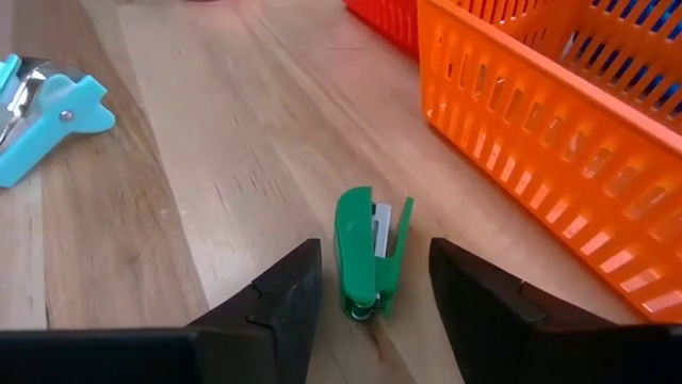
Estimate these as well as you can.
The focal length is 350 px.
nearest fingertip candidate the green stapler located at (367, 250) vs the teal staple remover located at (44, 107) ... the green stapler
